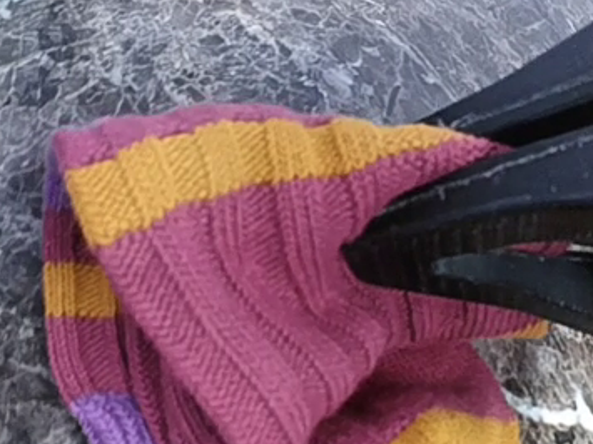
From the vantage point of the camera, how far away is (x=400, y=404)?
96 millimetres

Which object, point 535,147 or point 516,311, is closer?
point 535,147

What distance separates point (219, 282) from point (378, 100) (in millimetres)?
107

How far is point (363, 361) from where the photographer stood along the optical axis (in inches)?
3.60

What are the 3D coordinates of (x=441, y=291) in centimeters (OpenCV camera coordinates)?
(2.4, 1.2, 9.3)

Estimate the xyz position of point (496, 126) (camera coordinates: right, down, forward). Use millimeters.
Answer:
(31, -16, 86)

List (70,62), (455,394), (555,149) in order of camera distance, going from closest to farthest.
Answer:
(555,149)
(455,394)
(70,62)

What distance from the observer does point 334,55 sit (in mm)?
175

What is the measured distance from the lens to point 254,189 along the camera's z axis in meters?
0.086

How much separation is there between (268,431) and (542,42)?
9.55 inches

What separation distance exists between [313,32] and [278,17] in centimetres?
1.2

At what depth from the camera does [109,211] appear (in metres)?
0.077

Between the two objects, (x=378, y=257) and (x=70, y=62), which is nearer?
(x=378, y=257)

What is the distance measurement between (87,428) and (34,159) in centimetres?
5.9

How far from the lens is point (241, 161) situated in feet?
0.280

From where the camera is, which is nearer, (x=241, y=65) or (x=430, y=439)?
(x=430, y=439)

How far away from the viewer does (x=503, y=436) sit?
0.105 m

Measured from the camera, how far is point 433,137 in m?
0.086

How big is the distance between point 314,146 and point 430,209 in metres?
0.020

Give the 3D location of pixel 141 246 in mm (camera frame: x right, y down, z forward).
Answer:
(-22, 3, 78)

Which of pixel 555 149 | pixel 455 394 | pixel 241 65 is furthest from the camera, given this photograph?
pixel 241 65

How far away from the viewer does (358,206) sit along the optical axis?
89 mm

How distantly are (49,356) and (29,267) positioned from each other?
0.060 feet
